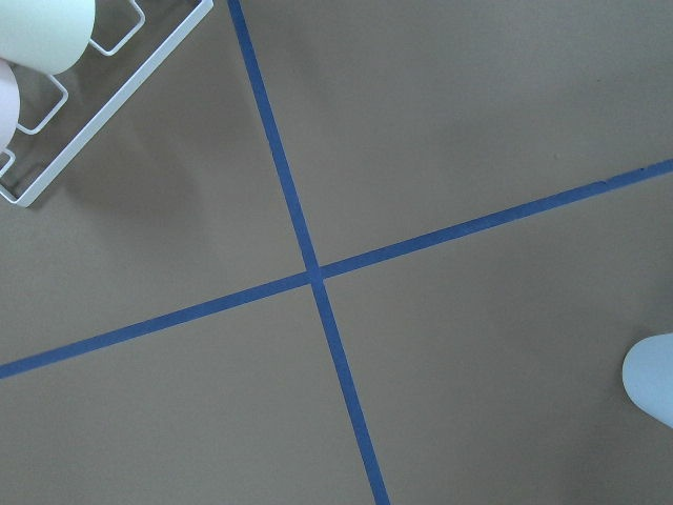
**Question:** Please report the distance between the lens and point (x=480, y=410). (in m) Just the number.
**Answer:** 0.361

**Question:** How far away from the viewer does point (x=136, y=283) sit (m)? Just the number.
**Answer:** 0.380

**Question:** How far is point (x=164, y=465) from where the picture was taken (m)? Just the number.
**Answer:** 0.365

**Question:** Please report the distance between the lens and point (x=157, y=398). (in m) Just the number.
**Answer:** 0.370

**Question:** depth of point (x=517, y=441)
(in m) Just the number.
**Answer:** 0.357

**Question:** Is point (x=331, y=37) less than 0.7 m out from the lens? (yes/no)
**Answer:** yes

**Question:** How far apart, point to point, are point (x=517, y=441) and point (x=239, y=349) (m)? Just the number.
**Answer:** 0.217

